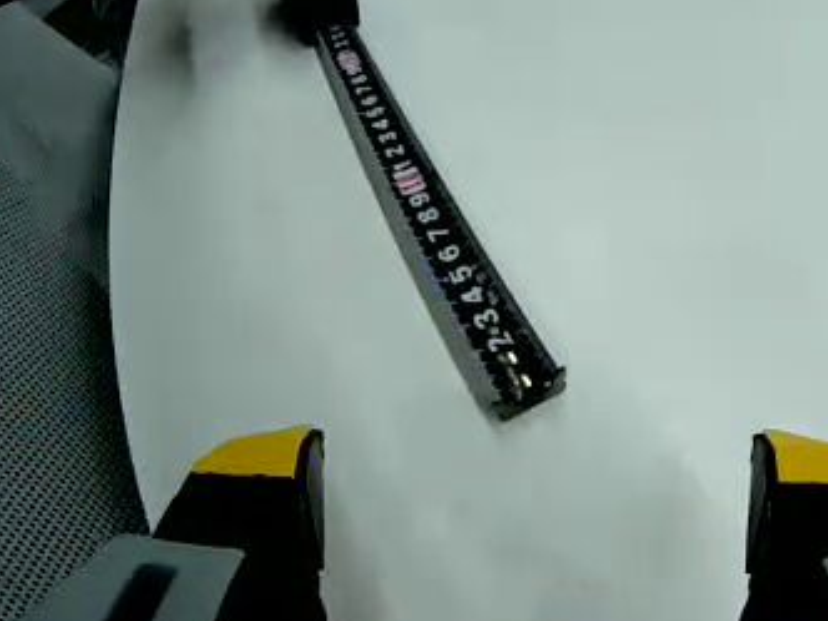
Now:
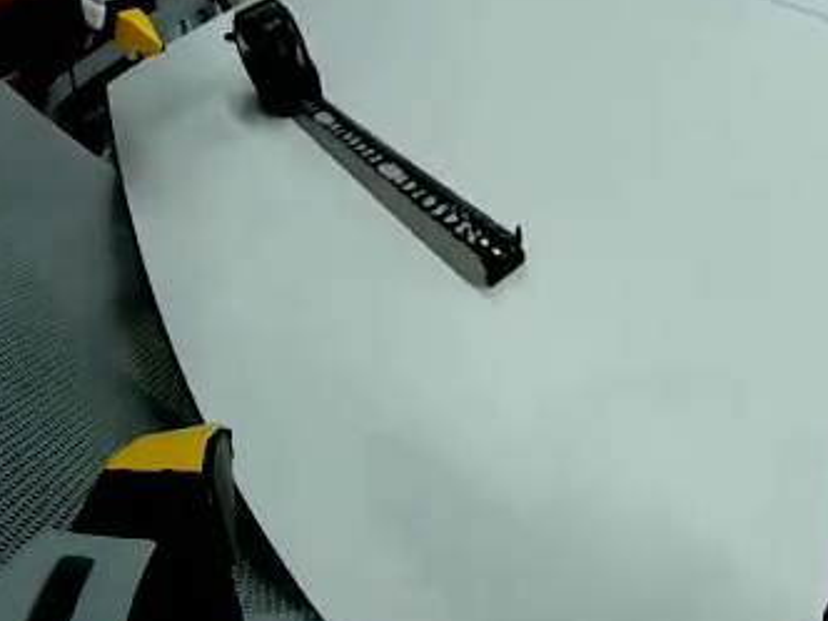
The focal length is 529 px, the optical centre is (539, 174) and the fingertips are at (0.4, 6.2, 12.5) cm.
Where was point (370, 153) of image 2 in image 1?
[377, 113]
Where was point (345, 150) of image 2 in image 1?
[358, 109]
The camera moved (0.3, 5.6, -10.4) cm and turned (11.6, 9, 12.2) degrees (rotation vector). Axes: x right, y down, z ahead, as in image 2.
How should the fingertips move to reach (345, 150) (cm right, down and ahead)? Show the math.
Match in image 1: (358, 109)
Lens distortion: small
Without the rotation = (358, 109) rotated by (-11.6, -9, -12.2) degrees = (260, 267)
Disparity in y = 267 - 150 = 117 px
Pixels from centre = 267 - 174 = 93 px
Depth = (focal length * move down - pixels from centre * move ahead) / disparity = (529 * 5.6 - 93 * (-10.4)) / 117 = (2962.4 - (-967.2)) / 117 = 3929.6 / 117 = 33.6 cm
Right of the camera: about -12.9 cm
Down from the camera: about -1.6 cm
Offset = (right, down, depth) - fingertips = (-12.9, -1.6, 33.6) - (0.4, 6.2, 12.5) = (-13.3, -7.8, 21.1) cm
Between the fingers? no
